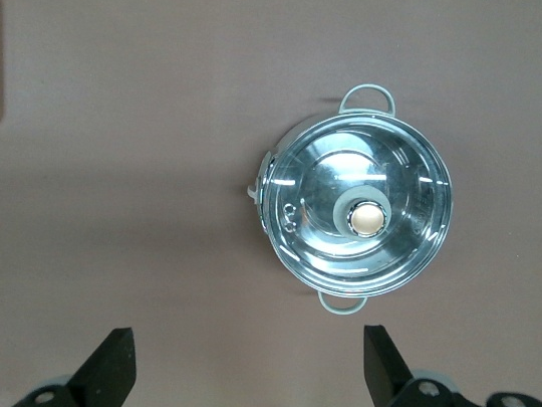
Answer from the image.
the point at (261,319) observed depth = 66.6 centimeters
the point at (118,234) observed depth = 63.9 centimeters
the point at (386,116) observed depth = 48.8 centimeters
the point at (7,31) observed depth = 57.6 centimeters
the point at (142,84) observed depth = 59.0 centimeters
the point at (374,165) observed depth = 57.9 centimeters
